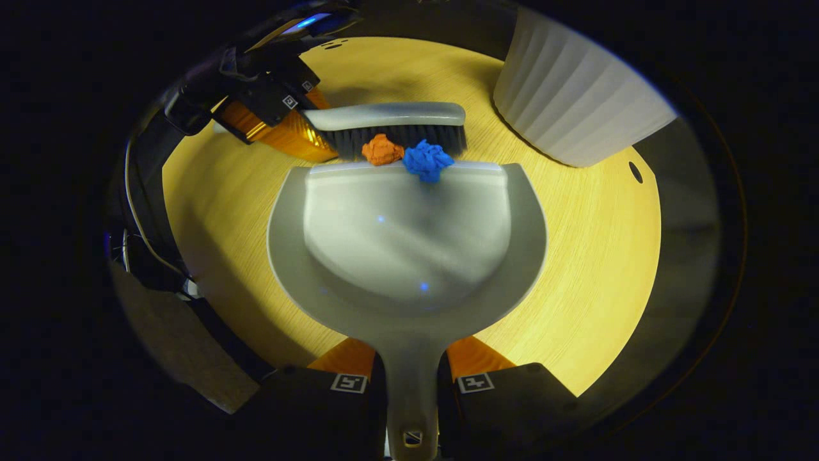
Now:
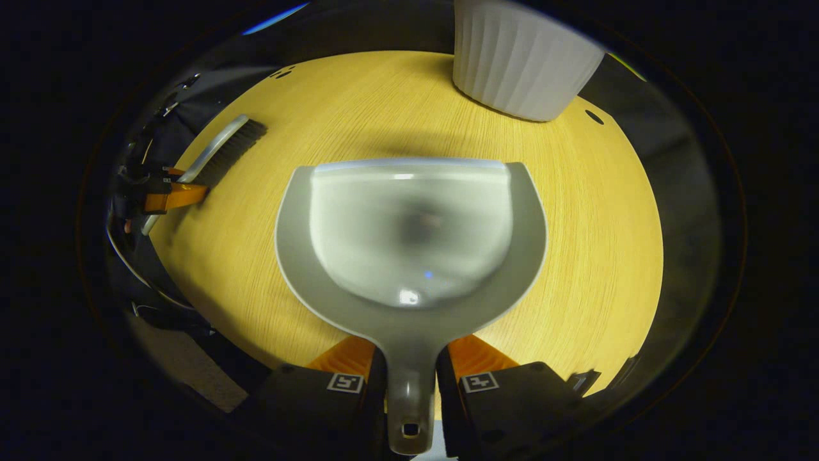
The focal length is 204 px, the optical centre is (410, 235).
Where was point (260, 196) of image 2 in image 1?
[267, 174]
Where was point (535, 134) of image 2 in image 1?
[558, 177]
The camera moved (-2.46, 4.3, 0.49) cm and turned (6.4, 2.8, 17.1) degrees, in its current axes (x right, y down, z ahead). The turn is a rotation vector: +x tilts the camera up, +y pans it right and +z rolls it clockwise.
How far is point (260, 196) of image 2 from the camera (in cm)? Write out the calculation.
Match in image 1: (267, 174)
Lens distortion: too large to triangulate
Depth by eye ~ 17.9 cm
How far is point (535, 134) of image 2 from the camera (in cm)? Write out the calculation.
Match in image 1: (558, 177)
Lens distortion: too large to triangulate
Depth by eye ~ 19.4 cm
